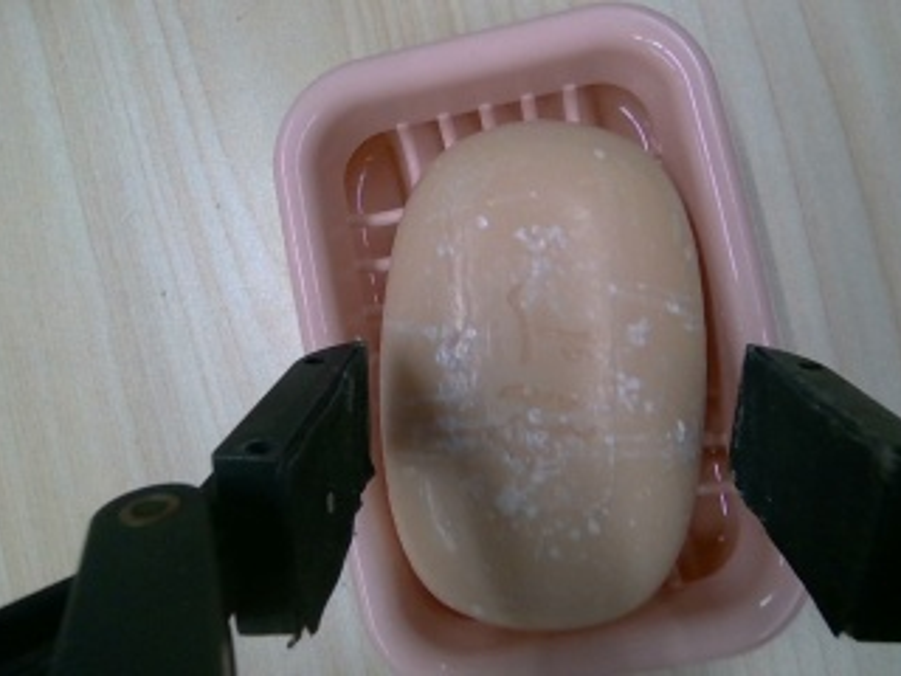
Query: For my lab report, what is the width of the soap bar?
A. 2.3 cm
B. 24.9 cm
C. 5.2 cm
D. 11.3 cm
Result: C. 5.2 cm
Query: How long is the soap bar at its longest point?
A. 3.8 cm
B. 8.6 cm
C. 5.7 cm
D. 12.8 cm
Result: B. 8.6 cm
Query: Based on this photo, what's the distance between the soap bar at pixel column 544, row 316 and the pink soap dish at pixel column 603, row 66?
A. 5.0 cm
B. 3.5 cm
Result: A. 5.0 cm
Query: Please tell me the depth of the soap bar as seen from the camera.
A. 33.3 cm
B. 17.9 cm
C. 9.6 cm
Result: C. 9.6 cm
